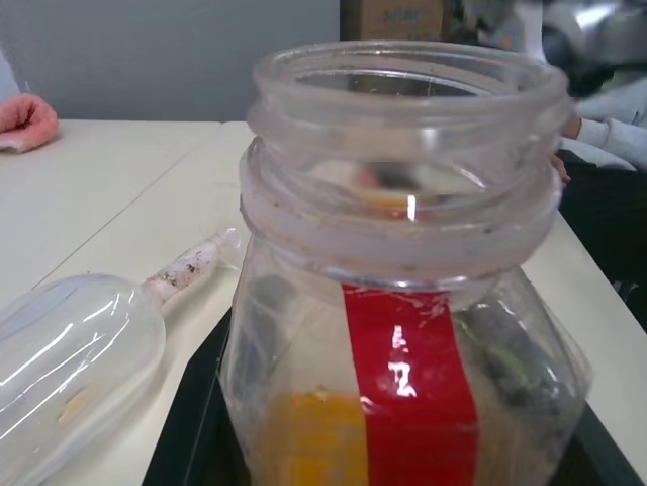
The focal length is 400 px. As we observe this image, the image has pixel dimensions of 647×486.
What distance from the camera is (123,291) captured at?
0.204 m

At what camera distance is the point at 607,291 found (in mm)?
272

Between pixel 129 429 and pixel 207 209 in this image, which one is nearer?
pixel 129 429

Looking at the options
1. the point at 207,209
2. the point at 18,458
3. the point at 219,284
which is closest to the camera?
the point at 18,458

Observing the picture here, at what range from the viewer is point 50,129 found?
0.582m

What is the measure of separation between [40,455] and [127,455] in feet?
0.112

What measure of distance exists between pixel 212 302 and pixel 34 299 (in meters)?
0.102

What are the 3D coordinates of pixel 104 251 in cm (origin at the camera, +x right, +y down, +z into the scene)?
(-17.9, 0.4, 32.9)

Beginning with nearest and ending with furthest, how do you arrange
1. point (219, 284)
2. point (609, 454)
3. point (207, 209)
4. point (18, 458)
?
1. point (609, 454)
2. point (18, 458)
3. point (219, 284)
4. point (207, 209)

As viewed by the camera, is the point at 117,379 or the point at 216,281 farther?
the point at 216,281

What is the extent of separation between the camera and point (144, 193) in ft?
1.387

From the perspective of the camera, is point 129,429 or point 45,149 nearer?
point 129,429

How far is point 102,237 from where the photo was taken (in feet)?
1.142

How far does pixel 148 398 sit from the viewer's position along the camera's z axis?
0.210 metres

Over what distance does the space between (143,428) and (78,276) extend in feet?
0.268

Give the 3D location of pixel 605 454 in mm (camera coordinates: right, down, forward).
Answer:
(44, 32, 62)

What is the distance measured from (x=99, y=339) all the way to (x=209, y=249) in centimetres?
8.1

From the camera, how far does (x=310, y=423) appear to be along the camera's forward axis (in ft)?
0.255

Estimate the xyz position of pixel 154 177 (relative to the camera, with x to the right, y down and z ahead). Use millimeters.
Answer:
(-192, -79, 456)

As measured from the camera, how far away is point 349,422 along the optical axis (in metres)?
0.078

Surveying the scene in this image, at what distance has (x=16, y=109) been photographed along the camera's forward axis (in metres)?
0.575

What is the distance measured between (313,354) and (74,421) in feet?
0.471
